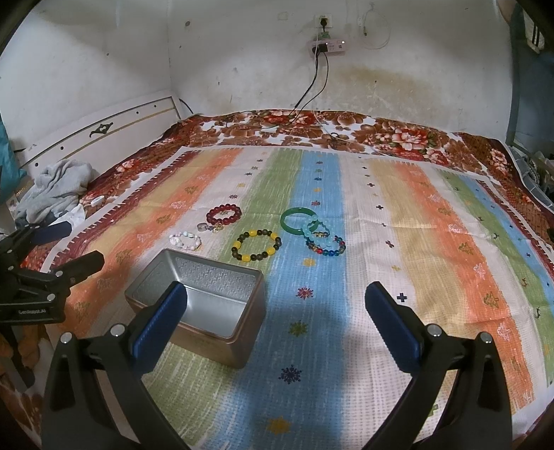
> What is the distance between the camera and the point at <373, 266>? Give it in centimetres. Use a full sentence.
The distance from the camera to the point at <373, 266> is 31.4cm.
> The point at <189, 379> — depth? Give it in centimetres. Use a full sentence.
The z-distance from the camera to the point at <189, 379> is 17.9cm.
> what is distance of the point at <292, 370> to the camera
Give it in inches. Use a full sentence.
The depth of the point at <292, 370> is 7.5in.
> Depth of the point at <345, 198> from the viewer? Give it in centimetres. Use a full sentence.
From where the picture was taken, the point at <345, 198> is about 47.8cm away.
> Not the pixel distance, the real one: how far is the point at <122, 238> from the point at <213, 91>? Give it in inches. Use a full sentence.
The 3D distance between the point at <122, 238> and the point at <213, 91> comes to 44.3in.
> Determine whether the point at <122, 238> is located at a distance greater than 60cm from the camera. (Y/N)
N
